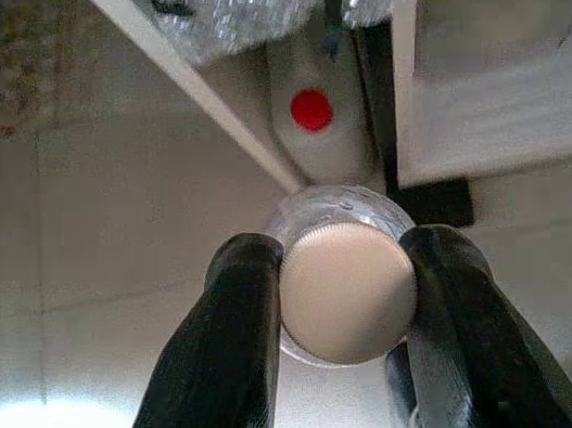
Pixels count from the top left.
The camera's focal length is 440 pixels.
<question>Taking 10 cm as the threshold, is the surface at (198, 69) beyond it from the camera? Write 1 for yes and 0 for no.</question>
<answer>1</answer>
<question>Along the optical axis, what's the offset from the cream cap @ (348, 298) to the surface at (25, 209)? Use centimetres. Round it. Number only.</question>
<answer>78</answer>
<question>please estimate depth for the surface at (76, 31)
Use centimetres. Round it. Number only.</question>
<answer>90</answer>
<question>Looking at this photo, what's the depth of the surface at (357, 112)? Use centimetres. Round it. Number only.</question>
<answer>46</answer>
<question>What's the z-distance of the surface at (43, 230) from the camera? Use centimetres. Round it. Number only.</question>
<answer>85</answer>
